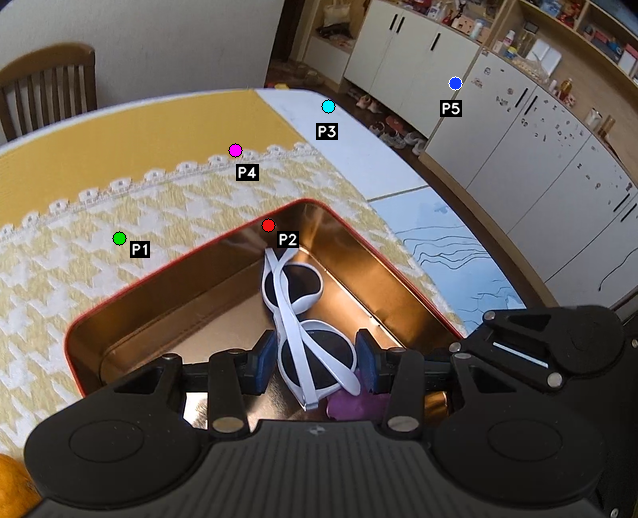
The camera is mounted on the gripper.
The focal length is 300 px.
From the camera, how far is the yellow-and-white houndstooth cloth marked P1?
About 207 mm.

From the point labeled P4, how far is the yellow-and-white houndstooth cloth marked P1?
About 161 mm.

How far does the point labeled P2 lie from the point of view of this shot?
About 189 mm.

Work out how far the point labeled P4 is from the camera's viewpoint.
About 304 mm.

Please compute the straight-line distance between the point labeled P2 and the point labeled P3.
About 349 mm.

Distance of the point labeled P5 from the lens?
About 1473 mm.

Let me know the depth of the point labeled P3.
About 441 mm.

